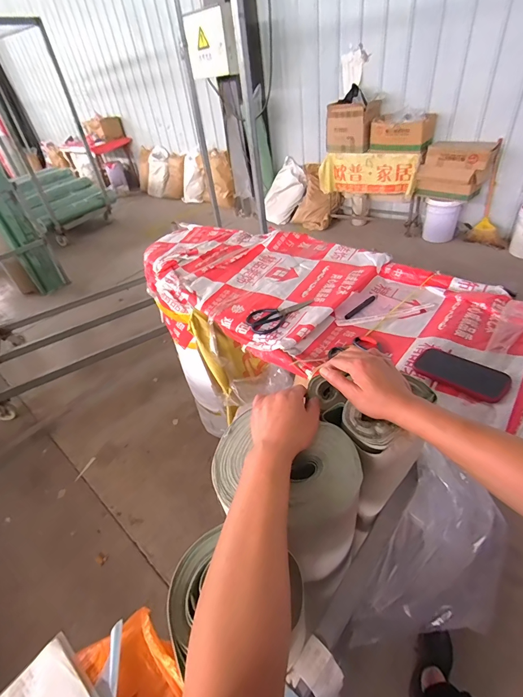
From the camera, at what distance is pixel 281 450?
15.14 inches

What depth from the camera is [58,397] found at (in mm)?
2187

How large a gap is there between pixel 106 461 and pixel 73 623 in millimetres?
694

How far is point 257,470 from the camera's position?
0.371 metres

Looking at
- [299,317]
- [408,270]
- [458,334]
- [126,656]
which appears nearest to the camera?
[126,656]

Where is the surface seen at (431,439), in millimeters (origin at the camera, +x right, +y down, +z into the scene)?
(212, 113, 425)

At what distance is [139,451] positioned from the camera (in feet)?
5.971

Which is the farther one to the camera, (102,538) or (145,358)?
(145,358)

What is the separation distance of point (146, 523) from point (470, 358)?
4.871ft

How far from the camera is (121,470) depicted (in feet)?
5.718

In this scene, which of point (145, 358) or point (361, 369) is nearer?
point (361, 369)

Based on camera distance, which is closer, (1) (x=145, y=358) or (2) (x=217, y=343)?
(2) (x=217, y=343)

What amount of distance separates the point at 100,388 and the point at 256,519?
2133mm

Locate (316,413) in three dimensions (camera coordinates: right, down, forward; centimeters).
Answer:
(7.4, 8.8, 46.0)

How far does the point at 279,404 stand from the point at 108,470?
5.376 feet

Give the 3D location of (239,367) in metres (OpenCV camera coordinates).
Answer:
(-0.074, 0.063, 1.130)

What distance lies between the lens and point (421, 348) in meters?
0.769

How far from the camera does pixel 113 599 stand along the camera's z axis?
4.336 feet

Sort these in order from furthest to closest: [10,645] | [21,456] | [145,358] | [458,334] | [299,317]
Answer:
1. [145,358]
2. [21,456]
3. [10,645]
4. [299,317]
5. [458,334]

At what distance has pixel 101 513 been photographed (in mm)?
1592

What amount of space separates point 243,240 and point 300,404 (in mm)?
992

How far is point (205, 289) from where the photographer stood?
108.1cm

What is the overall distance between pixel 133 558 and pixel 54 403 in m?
1.190
